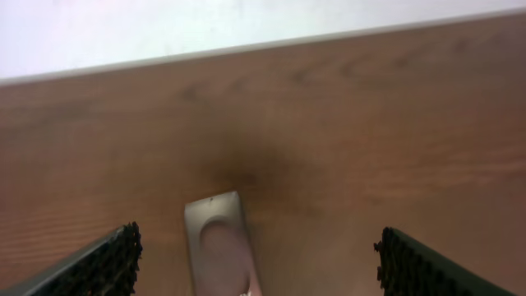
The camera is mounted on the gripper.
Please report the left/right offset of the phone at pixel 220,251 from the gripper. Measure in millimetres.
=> left 56 mm
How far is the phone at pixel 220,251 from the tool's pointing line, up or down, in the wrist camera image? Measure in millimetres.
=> down 191 mm
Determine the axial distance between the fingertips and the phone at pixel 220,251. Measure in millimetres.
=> approximately 172 mm
